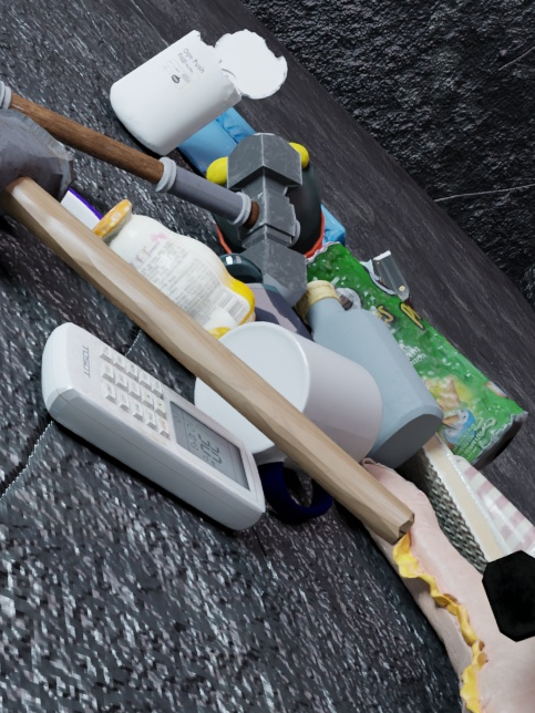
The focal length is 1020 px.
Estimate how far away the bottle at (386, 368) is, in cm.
76.9
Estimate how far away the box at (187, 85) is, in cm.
93.9
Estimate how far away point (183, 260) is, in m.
0.594
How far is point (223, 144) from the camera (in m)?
1.042
